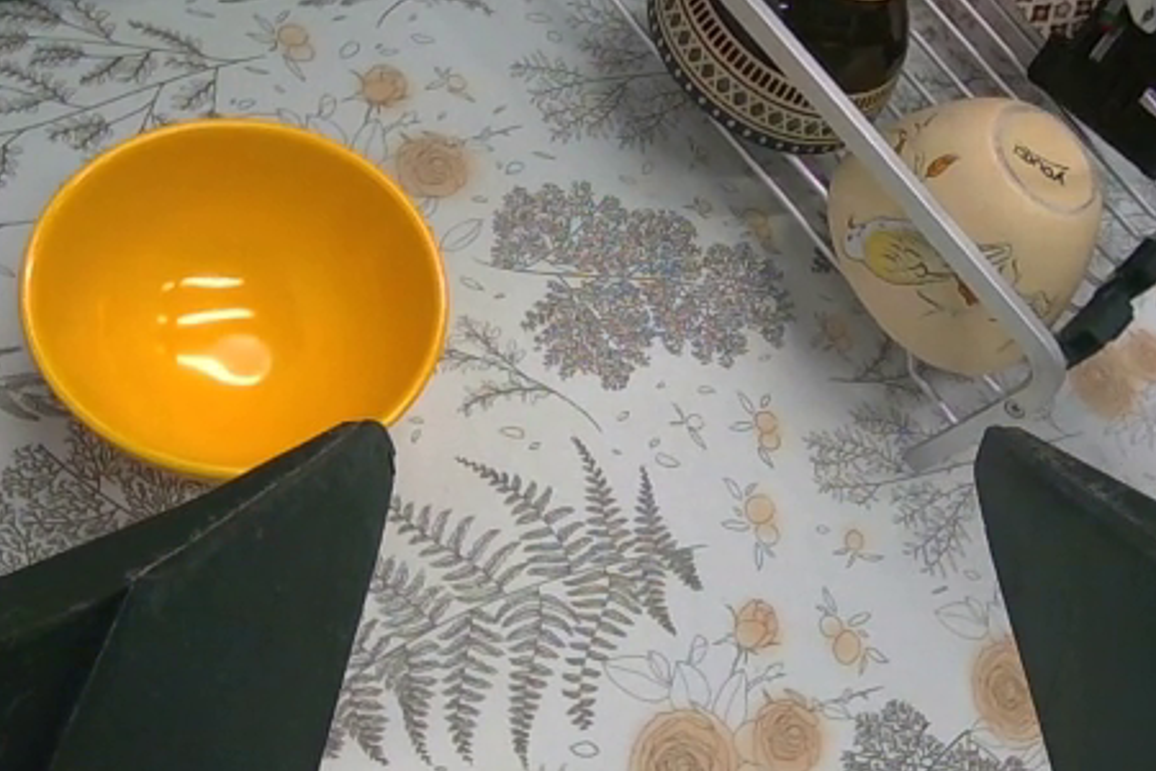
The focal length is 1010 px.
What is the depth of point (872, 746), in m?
0.366
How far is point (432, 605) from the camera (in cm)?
32.3
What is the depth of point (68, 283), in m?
0.276
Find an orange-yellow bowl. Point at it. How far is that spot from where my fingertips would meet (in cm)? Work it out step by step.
Where the fingertips would meet: pixel (682, 450), depth ≈ 14.9 cm
Orange-yellow bowl: pixel (235, 294), depth ≈ 31.7 cm
Forward = object depth - fingertip depth = 31.7 - 14.9 = 16.8 cm
Right of the fingertips ≈ -14.3 cm
Down from the fingertips ≈ -2.9 cm
Straight-line distance = sqrt(forward^2 + right^2 + down^2) = sqrt(16.8^2 + (-14.3)^2 + (-2.9)^2) = 22.3 cm
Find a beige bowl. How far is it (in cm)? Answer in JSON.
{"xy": [1005, 165], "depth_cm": 36.0}
